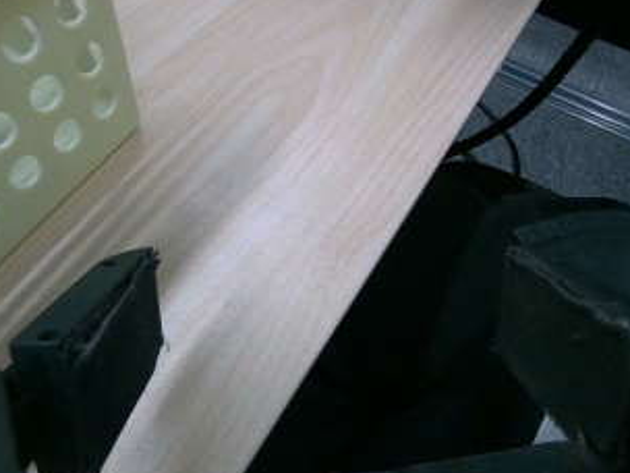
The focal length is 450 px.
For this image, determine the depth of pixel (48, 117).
It's 11.1 cm away.
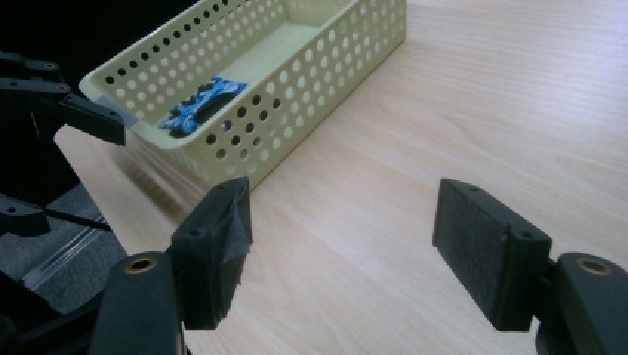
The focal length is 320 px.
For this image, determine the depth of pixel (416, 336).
It's 17.7 cm away.
